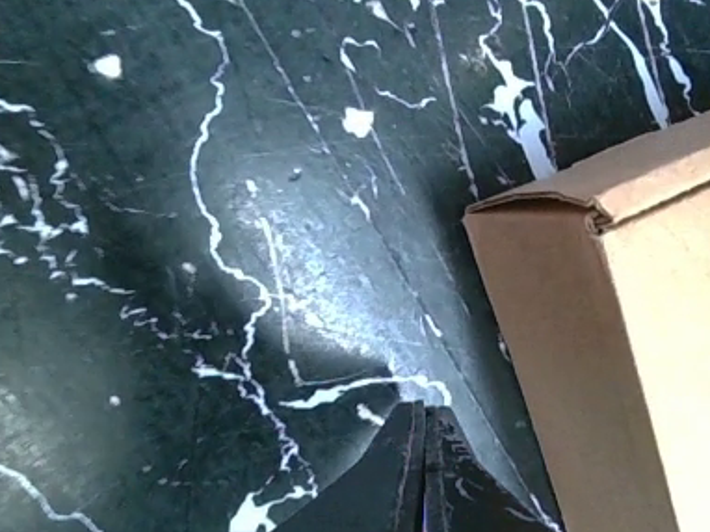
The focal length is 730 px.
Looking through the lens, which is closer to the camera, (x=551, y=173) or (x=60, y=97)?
(x=60, y=97)

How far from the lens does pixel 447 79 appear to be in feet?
0.528

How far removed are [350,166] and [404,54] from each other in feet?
0.087

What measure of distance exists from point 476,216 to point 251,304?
5.1cm

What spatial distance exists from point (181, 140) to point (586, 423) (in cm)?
9.9

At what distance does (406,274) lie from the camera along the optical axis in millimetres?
161

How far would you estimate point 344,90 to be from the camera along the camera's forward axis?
15.5cm

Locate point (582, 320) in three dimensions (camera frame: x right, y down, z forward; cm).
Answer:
(4.2, 1.0, 13.0)

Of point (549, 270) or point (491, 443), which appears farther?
point (491, 443)

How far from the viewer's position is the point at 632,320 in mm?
118

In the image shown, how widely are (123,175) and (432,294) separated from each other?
6.8 centimetres

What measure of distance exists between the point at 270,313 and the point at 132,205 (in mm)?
34

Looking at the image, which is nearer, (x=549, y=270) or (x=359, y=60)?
(x=549, y=270)

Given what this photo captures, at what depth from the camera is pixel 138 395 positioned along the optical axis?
148 millimetres

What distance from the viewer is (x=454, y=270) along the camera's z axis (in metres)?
0.164

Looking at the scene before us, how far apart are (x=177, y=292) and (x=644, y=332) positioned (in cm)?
9.0

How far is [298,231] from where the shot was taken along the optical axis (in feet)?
0.508

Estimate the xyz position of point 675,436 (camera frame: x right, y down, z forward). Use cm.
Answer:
(5.7, 3.0, 12.2)

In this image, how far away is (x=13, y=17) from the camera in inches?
5.47

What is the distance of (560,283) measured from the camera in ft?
0.435

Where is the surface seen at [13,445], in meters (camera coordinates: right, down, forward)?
(-0.065, 0.035, 0.143)
